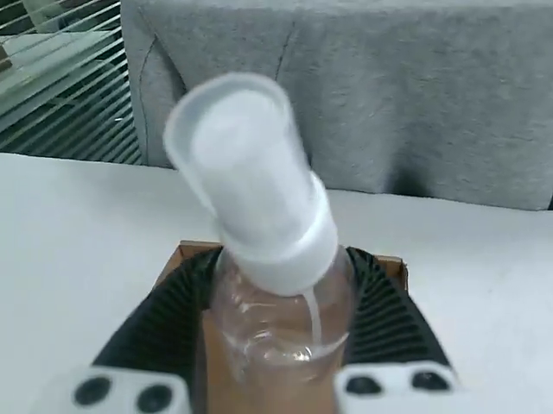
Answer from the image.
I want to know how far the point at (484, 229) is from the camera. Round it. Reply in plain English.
Looking through the camera, the point at (484, 229) is about 31 centimetres away.

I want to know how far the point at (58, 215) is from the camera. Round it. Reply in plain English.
Looking through the camera, the point at (58, 215) is about 41 centimetres away.

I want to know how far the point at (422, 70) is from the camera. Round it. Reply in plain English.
Looking through the camera, the point at (422, 70) is about 26 centimetres away.

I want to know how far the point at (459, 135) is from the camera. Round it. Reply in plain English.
Looking through the camera, the point at (459, 135) is about 29 centimetres away.

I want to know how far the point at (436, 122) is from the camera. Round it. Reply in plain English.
Looking through the camera, the point at (436, 122) is about 29 centimetres away.

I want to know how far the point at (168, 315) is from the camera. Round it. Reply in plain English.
Looking through the camera, the point at (168, 315) is about 10 centimetres away.

